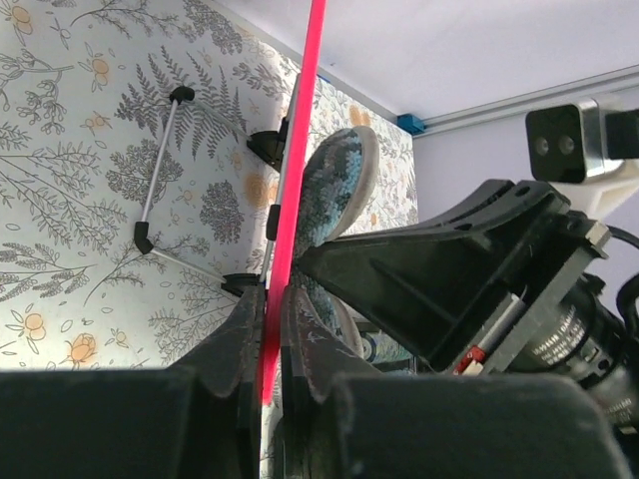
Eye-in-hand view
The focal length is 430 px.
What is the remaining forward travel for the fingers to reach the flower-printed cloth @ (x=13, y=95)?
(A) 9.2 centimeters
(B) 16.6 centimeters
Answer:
(B) 16.6 centimeters
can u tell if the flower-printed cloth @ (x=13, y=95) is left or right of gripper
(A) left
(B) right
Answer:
(A) left
